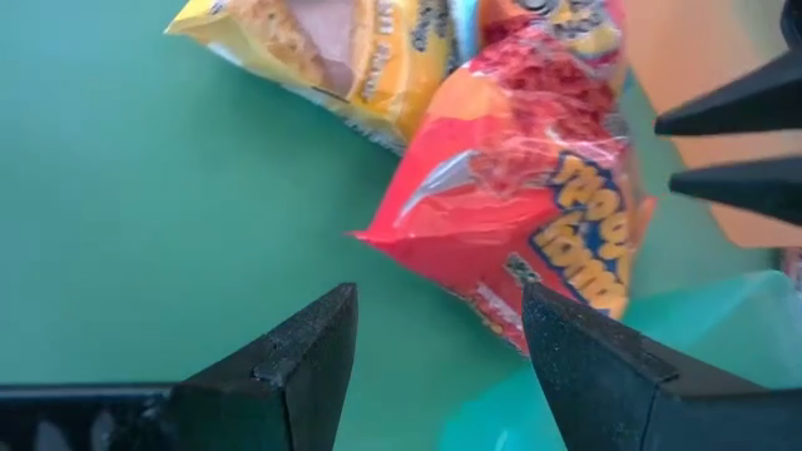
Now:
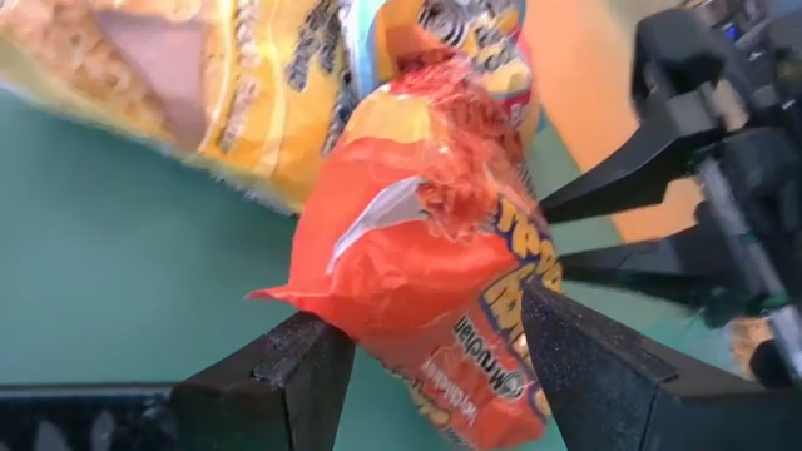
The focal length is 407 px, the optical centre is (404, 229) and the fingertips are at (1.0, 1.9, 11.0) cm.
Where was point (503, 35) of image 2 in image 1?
[594, 0]
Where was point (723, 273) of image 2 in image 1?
out of view
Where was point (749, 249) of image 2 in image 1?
out of view
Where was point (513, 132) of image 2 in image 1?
[600, 85]
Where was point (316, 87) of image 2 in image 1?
[432, 50]
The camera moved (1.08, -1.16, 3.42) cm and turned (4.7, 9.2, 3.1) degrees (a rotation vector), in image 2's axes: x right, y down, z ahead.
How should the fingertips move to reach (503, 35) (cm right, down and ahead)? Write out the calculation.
Same point in image 1: (594, 0)
Lens distortion: small, but the parallax is too slight for a reliable depth
Depth by eye ≈ 17.4 cm
Right of the camera = (x - centre x) × depth / focal length = (503 - 404) × 17.4 / 407 = 4.2 cm
Down from the camera = (y - centre y) × depth / focal length = (35 - 229) × 17.4 / 407 = -8.3 cm
From the fingertips = (right, down, depth) - fingertips = (4.2, -8.3, 17.4) - (1.0, 1.9, 11.0) = (3.2, -10.2, 6.4) cm
Is that point where the fingertips would close? no
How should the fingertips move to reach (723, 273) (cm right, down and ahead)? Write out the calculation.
Same point in image 1: out of view, so can't triangulate
Depth by eye ≈ 15.3 cm
Right of the camera ≈ 12.2 cm
Down from the camera ≈ 1.7 cm
From the fingertips = (right, down, depth) - fingertips = (12.2, 1.7, 15.3) - (1.0, 1.9, 11.0) = (11.2, -0.2, 4.3) cm
Is that point where the fingertips would close? no
